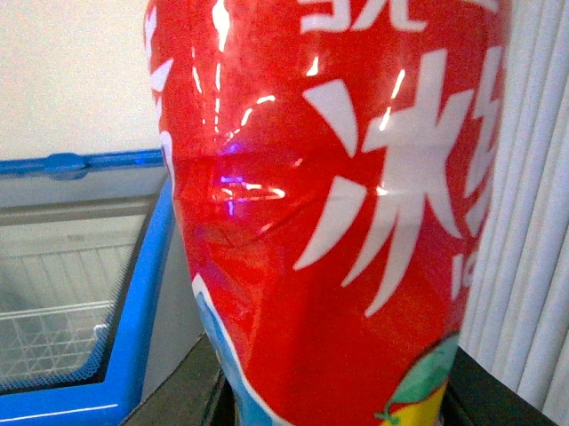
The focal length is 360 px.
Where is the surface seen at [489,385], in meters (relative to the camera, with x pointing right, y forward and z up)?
(0.039, 0.066, -0.032)

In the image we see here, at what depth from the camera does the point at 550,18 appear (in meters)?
0.390

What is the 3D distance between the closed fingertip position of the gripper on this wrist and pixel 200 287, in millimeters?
43

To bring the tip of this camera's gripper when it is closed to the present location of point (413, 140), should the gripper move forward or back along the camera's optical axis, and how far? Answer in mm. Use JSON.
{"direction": "back", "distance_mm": 45}

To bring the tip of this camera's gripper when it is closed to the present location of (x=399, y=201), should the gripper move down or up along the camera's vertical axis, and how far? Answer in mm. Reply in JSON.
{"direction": "up", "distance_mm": 25}

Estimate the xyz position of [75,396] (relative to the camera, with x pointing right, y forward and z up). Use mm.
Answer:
(-161, 269, -138)

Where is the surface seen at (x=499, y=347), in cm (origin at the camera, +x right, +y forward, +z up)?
(30.8, 50.4, -18.8)

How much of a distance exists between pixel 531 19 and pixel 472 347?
0.466 meters

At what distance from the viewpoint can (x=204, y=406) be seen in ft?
0.200

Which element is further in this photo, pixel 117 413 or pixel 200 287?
pixel 117 413

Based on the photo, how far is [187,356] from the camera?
72mm

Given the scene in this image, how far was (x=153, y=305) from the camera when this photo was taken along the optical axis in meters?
0.362

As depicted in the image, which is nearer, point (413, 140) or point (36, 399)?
point (413, 140)

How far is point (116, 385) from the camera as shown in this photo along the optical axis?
275mm

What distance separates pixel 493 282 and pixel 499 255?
4.4cm

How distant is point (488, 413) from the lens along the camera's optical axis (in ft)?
0.198

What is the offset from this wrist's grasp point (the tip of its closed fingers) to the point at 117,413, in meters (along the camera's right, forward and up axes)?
(-0.132, 0.161, -0.124)

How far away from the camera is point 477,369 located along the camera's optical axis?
2.78 inches

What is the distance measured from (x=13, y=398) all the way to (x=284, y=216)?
0.325m

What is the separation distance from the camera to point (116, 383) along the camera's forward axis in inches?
10.88

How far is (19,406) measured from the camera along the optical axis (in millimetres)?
262

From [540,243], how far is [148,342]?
45.1cm

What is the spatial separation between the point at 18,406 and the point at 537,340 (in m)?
0.544
